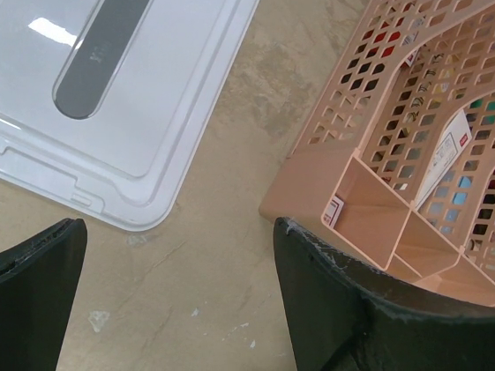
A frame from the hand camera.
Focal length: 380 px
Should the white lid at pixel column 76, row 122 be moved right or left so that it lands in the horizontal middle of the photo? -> right
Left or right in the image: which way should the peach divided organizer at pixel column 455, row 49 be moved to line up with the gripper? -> left
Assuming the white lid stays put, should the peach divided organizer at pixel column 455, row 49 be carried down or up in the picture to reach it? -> down
